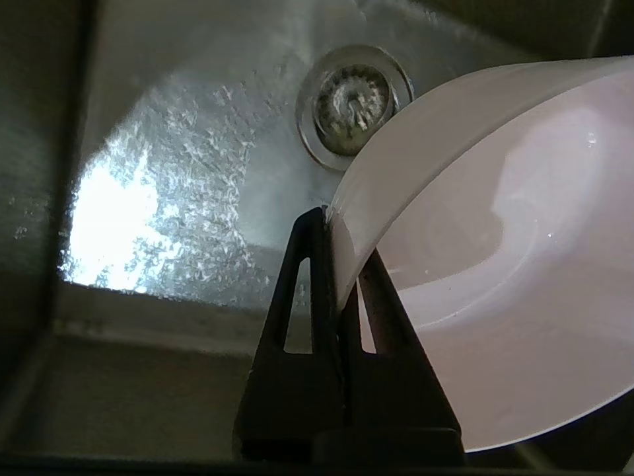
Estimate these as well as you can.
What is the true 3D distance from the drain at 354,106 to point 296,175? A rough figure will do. The distance is about 0.09 metres.
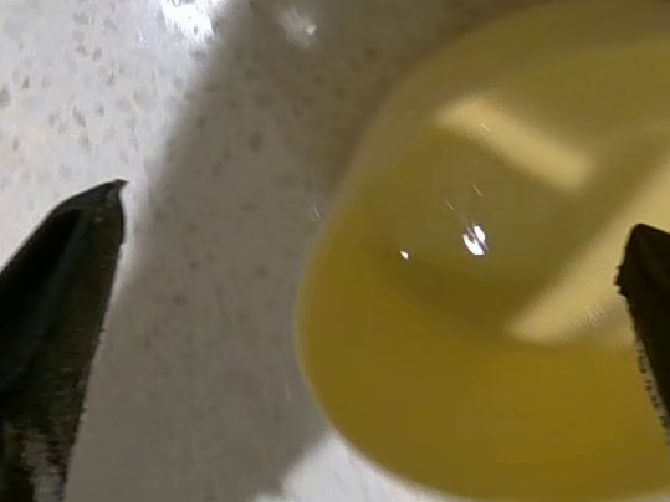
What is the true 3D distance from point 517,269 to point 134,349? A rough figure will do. The distance is about 0.12 metres.
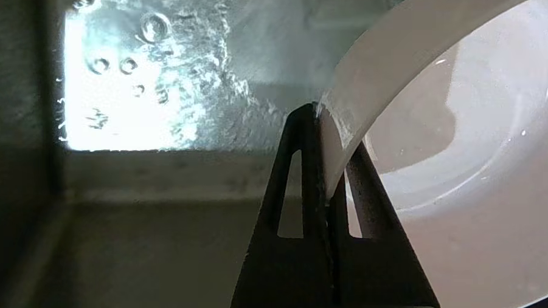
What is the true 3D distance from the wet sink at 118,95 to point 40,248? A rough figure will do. The distance is about 0.14 metres.
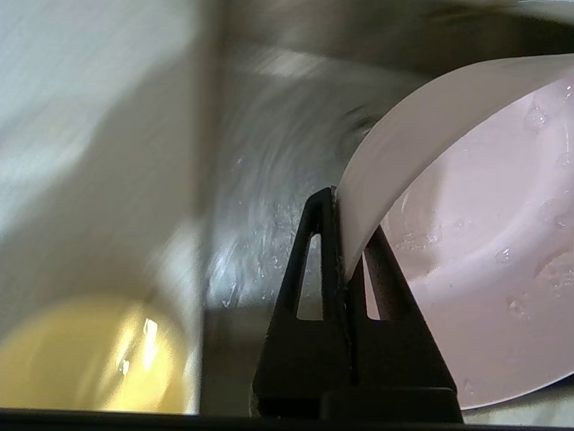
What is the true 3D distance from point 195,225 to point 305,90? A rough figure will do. The distance is about 0.24 metres.
